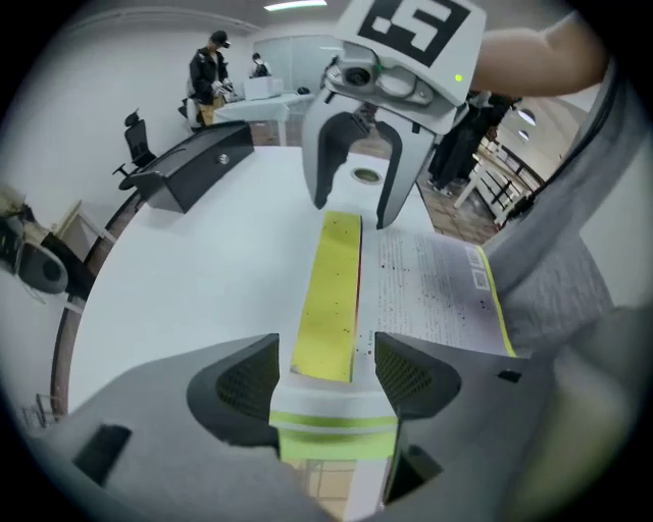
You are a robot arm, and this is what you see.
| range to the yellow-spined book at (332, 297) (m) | 0.128 |
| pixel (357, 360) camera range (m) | 0.117 |
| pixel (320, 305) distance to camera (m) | 0.123 |
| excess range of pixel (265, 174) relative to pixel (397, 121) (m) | 0.166 |
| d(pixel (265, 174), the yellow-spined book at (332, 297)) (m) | 0.247 |
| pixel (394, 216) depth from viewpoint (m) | 0.118 |
